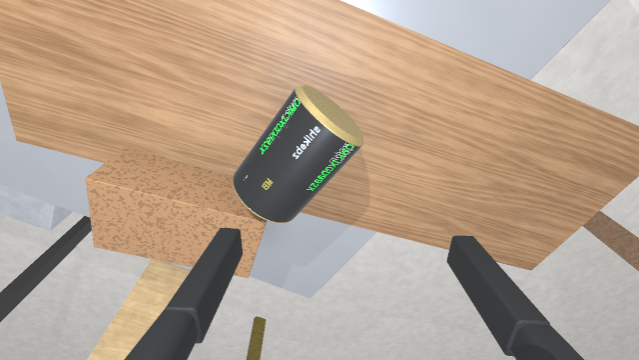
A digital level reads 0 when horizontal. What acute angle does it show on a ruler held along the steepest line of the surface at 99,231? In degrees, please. 0
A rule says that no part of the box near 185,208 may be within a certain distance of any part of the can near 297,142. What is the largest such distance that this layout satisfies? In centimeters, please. 0.9
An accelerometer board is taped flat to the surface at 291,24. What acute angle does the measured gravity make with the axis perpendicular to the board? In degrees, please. 0
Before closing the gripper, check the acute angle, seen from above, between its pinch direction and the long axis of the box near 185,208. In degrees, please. 19
